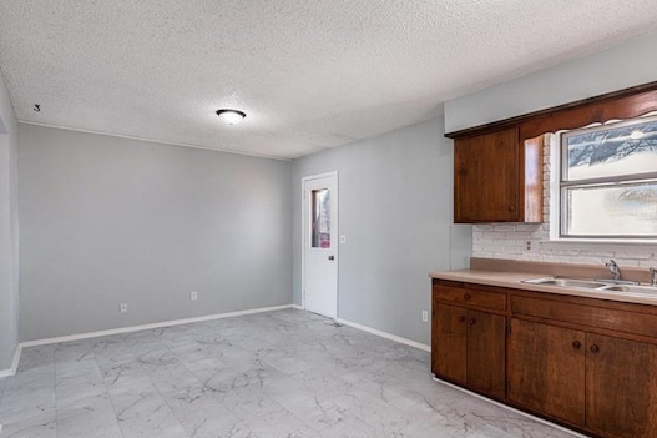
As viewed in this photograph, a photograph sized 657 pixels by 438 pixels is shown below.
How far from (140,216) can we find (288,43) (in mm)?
3579

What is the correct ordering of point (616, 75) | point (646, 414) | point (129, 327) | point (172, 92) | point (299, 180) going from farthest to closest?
1. point (299, 180)
2. point (129, 327)
3. point (172, 92)
4. point (616, 75)
5. point (646, 414)

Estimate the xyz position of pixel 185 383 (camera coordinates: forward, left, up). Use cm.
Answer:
(335, 119, -138)

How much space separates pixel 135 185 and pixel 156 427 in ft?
11.1

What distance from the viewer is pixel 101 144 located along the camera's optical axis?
16.3ft

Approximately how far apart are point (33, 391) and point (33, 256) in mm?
1823

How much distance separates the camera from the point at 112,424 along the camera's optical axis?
268cm

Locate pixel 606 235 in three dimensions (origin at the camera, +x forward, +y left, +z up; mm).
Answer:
(2776, -2062, -120)

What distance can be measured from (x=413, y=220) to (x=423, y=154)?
735mm

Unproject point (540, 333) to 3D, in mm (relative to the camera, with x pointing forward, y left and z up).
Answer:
(2510, -1409, -761)

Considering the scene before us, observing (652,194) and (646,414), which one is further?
(652,194)

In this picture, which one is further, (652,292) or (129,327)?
(129,327)

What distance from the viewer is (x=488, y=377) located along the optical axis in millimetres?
2827

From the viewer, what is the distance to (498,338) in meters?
2.76

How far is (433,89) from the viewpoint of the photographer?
3271mm

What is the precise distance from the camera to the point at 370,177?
16.3 ft

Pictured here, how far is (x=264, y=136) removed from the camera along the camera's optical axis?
5.02 meters

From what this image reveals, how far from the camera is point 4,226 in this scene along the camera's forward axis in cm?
373

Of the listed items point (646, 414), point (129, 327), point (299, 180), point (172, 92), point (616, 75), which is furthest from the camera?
point (299, 180)

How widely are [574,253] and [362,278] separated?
266 centimetres

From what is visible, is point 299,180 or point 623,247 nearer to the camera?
point 623,247

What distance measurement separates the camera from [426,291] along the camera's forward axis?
4.15 metres

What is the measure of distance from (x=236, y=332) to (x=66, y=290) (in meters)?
1.97
